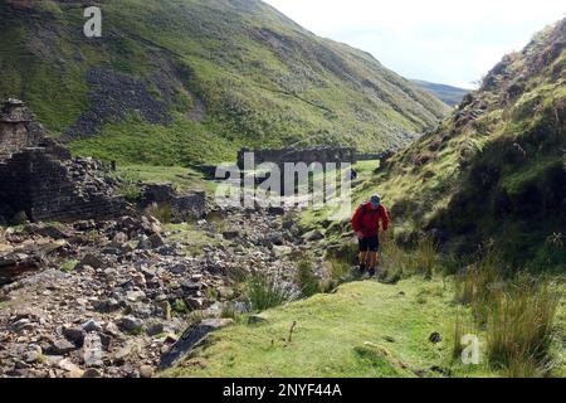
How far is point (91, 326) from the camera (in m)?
9.242
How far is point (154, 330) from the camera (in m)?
9.594
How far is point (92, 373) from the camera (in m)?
7.453
